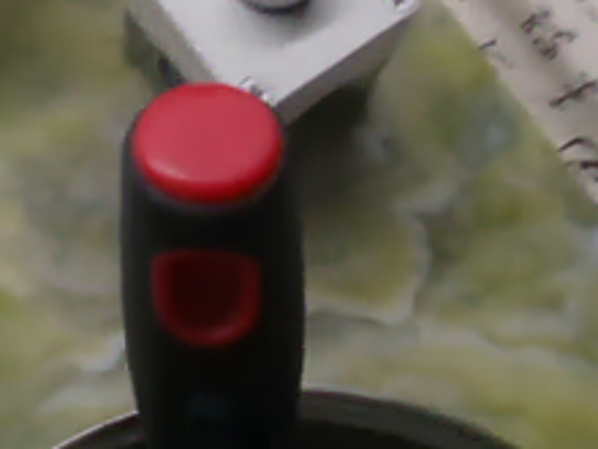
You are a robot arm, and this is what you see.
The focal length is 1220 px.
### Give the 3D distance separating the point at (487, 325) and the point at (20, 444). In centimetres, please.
Estimated: 17.7 cm.

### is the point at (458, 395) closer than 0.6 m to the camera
Yes.

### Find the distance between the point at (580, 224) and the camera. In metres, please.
Close to 0.482 m.

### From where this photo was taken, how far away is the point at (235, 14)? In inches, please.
Somewhere near 15.6 in.

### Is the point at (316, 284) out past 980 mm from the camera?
No.

